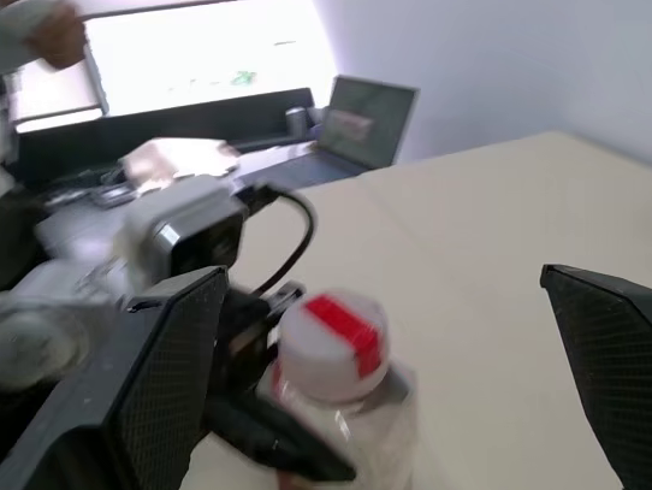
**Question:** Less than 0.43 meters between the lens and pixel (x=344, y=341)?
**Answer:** Yes

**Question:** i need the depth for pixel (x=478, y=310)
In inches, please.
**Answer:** Approximately 17.3 inches

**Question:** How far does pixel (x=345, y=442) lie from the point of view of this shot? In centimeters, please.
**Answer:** Approximately 18.2 centimeters

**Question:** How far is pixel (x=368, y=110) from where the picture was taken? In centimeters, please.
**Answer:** Approximately 106.4 centimeters

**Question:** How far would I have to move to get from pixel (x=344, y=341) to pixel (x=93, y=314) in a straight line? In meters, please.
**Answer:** Approximately 0.187 meters

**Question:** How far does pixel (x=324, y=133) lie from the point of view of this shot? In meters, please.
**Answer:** Approximately 1.185 meters

